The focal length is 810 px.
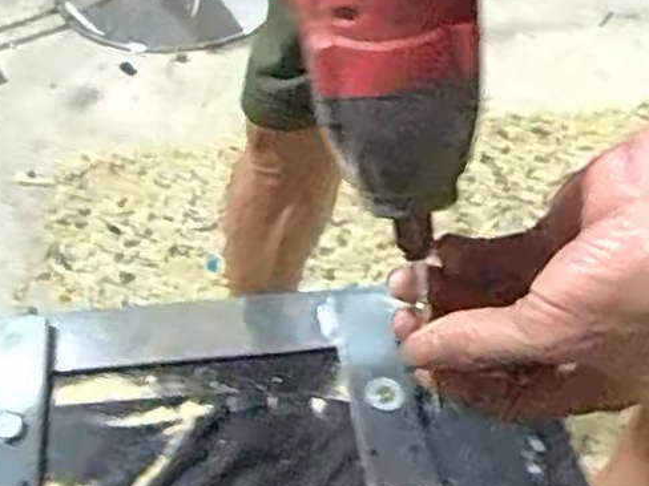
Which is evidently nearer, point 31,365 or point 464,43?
point 464,43

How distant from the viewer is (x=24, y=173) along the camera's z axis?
132.9cm

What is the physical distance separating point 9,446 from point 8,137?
45.43 inches

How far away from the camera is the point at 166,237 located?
3.838 feet

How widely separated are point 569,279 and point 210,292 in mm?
854

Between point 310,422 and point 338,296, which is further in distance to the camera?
point 338,296

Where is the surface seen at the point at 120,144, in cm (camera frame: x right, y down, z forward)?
(-36.9, -17.9, 144.1)

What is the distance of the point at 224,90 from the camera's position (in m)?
1.500

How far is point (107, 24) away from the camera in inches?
65.06

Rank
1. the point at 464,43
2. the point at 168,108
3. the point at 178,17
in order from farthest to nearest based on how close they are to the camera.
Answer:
the point at 178,17, the point at 168,108, the point at 464,43

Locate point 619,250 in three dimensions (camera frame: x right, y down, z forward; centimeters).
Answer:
(9.7, 0.2, 27.5)

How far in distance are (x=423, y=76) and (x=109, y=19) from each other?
1.526 metres

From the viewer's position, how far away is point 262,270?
2.589ft

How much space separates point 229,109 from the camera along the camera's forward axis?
1.473 meters

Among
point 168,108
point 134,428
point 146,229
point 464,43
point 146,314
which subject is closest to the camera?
point 464,43

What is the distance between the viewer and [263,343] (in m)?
0.435

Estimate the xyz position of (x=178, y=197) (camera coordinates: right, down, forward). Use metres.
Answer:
(-0.223, -0.070, 1.223)

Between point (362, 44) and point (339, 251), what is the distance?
2.901 feet

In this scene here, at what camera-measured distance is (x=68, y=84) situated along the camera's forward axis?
1.514 meters

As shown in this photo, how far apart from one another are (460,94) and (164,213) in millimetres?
961

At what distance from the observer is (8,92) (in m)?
1.503

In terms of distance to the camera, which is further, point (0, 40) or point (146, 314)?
point (0, 40)
